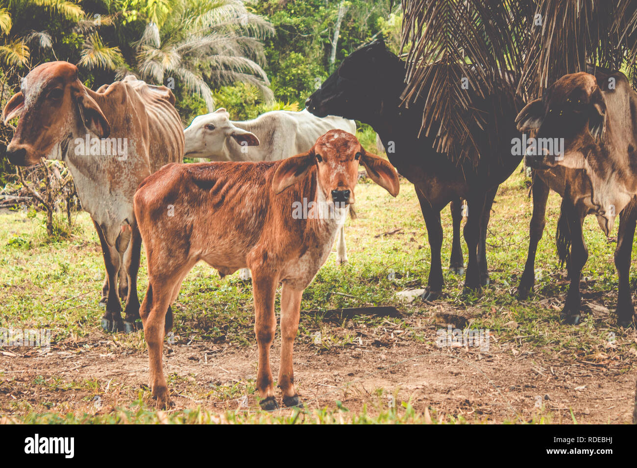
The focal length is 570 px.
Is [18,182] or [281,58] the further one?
[281,58]

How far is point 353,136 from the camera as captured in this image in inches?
138

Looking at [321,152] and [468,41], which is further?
[468,41]

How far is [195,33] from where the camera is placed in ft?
74.5

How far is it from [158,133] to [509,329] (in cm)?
396

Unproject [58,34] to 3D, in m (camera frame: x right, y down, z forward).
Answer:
(-8.68, -6.68, 19.03)

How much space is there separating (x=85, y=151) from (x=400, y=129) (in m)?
3.23

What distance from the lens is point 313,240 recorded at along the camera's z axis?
360cm

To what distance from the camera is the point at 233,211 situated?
150 inches

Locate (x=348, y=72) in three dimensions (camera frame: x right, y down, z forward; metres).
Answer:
(0.33, -1.77, 6.23)

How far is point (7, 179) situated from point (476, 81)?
1356cm

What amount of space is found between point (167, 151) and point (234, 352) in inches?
88.7

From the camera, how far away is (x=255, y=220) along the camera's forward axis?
378cm

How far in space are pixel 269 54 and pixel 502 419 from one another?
79.5ft

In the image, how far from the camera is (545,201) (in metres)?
6.57

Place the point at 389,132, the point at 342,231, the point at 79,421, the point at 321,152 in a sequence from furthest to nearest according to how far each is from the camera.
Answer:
1. the point at 342,231
2. the point at 389,132
3. the point at 321,152
4. the point at 79,421

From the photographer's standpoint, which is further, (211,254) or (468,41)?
(468,41)

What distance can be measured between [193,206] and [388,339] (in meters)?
2.38

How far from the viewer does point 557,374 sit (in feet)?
14.7

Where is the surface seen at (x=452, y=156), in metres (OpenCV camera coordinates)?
(1.42, -0.82, 6.05)

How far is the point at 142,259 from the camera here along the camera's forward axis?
9.01m

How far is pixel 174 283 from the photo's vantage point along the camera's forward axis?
388 centimetres
